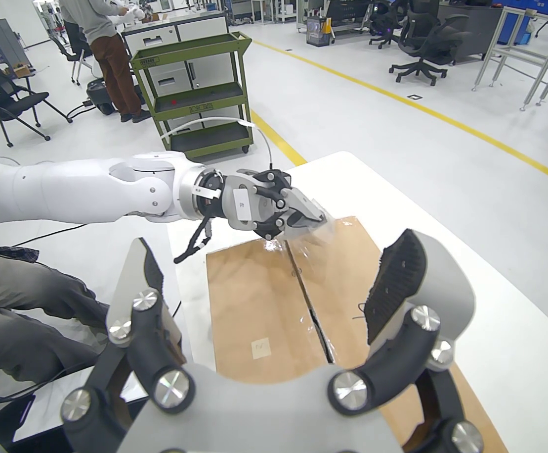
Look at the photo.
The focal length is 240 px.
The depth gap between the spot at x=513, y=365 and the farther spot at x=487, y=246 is 86 cm.
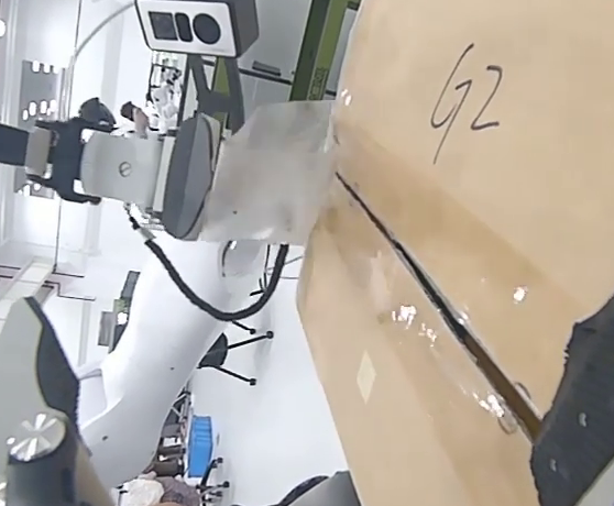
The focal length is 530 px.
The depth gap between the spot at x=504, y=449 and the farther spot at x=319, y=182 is 19 cm.
